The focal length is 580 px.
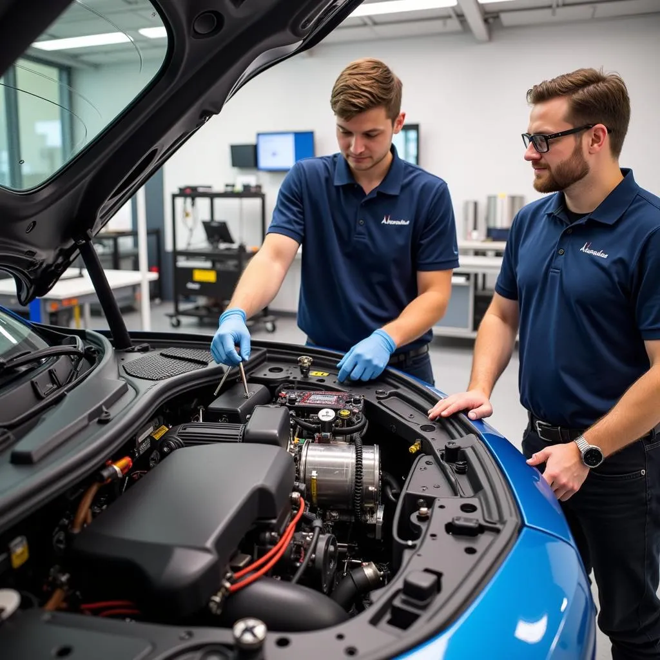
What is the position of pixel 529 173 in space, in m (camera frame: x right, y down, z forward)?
(2.13, -1.67, 6.16)

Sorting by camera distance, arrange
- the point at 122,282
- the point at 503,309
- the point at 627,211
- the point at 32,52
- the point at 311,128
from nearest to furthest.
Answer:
the point at 32,52, the point at 627,211, the point at 503,309, the point at 122,282, the point at 311,128

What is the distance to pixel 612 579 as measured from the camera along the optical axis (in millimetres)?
1551

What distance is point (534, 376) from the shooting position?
5.36 feet

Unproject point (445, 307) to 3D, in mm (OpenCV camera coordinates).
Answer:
(413, -82, 2057)

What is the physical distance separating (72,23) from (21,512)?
35.3 inches

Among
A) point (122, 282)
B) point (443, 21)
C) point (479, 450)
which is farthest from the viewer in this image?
point (443, 21)

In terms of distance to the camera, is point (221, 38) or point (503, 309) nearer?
point (221, 38)

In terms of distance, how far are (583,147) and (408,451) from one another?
2.98 ft

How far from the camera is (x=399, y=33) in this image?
6.31 meters

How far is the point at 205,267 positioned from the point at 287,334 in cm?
127

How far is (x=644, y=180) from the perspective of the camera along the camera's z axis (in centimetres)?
590

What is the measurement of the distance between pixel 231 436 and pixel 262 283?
883 millimetres

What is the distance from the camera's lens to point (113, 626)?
754mm

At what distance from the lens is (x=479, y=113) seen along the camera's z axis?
629 cm

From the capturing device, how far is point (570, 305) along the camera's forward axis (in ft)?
5.05

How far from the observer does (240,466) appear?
102 centimetres

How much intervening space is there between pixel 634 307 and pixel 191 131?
123 cm

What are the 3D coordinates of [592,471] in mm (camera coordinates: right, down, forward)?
(701, 377, 1538)

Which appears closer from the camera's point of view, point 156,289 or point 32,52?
point 32,52

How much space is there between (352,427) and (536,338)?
615mm

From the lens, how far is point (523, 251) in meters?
1.72

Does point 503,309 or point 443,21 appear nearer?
point 503,309
